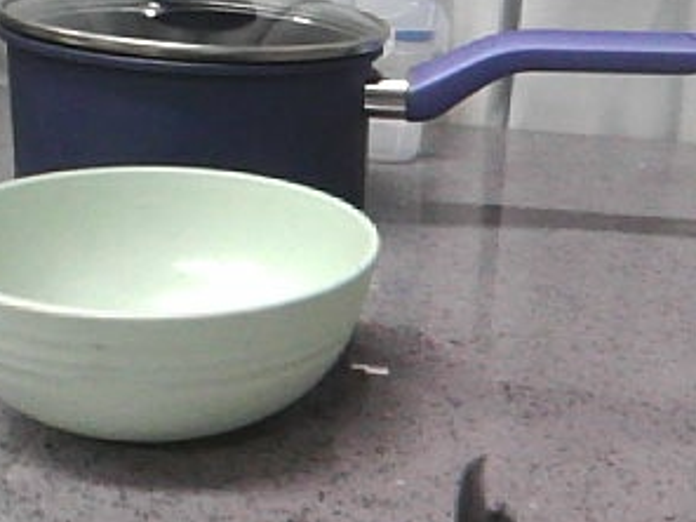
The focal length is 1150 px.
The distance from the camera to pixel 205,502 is 31.6 centimetres.
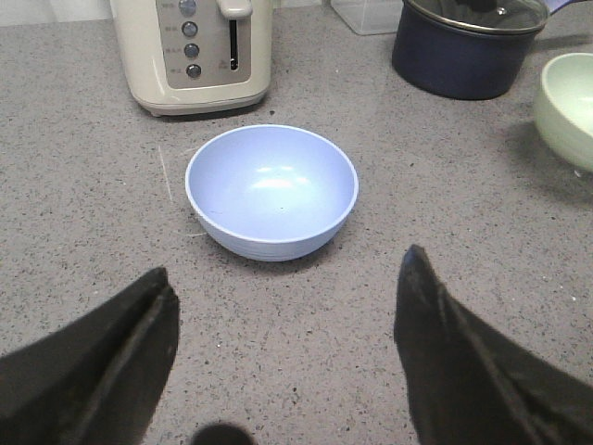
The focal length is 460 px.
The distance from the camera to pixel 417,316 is 10.2 centimetres.
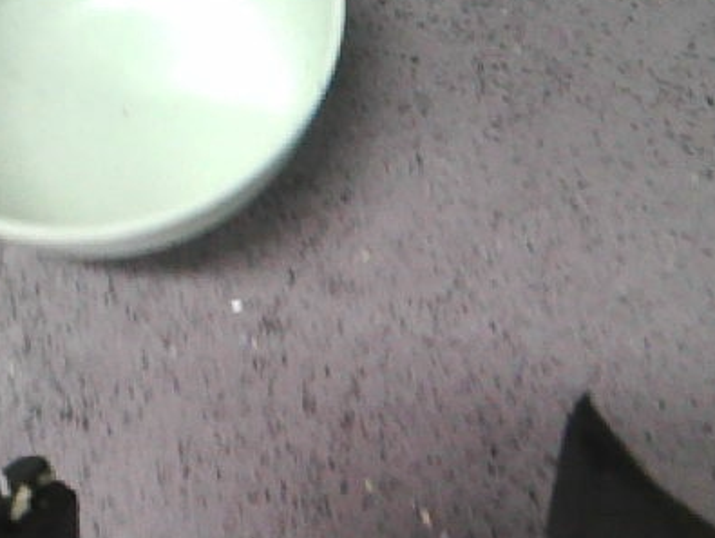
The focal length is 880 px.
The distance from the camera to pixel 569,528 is 11.0 centimetres.
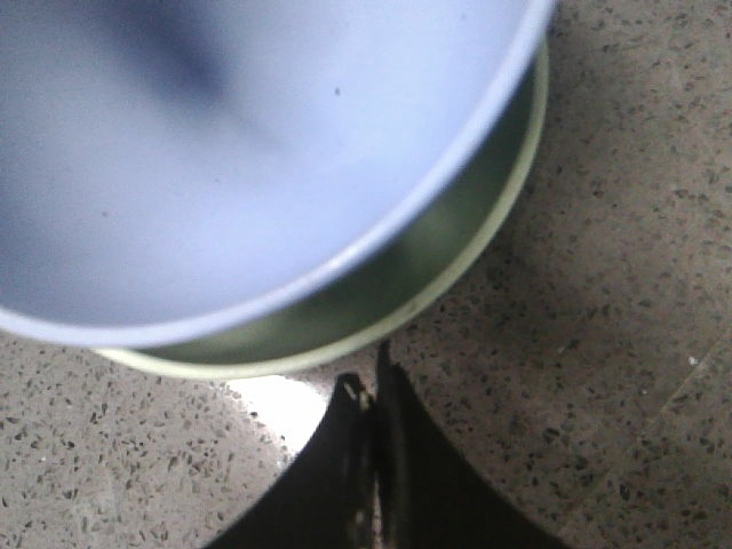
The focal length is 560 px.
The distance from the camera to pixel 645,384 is 14.5 centimetres.
